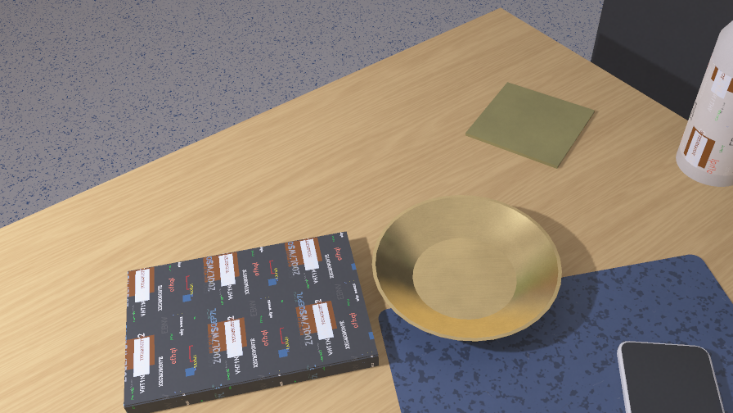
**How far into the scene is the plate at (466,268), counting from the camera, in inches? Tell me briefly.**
25.0 inches from the camera.

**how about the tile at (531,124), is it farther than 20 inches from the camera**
Yes.

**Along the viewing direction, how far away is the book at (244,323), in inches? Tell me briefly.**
23.2 inches from the camera.

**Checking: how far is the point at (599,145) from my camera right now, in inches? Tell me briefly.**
Estimated at 29.4 inches.

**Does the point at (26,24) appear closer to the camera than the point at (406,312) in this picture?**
No.

